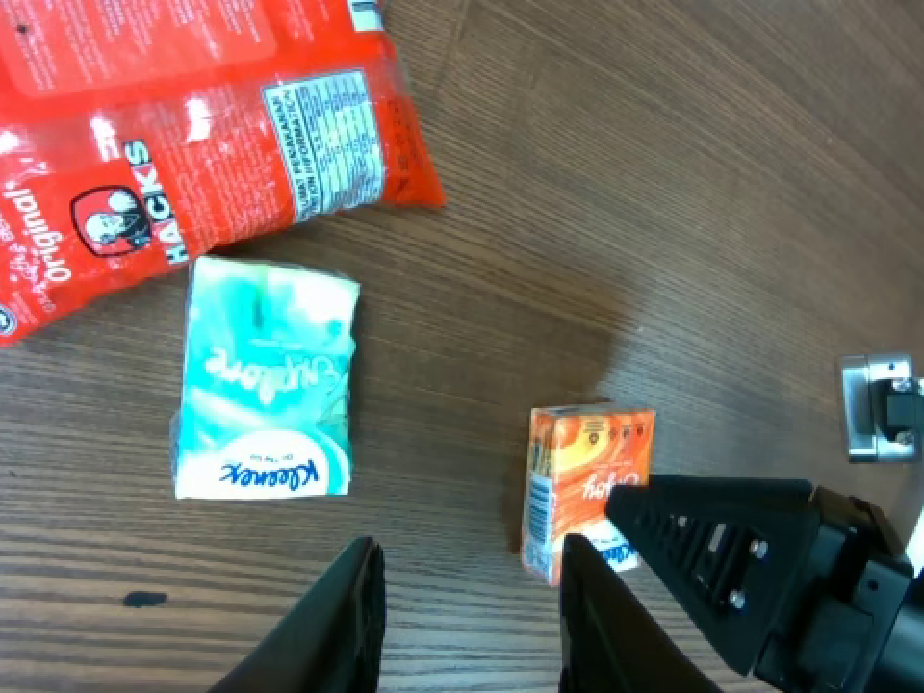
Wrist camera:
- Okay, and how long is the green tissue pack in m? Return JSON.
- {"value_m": 0.072}
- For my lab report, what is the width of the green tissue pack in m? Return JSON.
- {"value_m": 0.050}
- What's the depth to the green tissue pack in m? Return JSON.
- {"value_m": 0.188}
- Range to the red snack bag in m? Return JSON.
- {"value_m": 0.160}
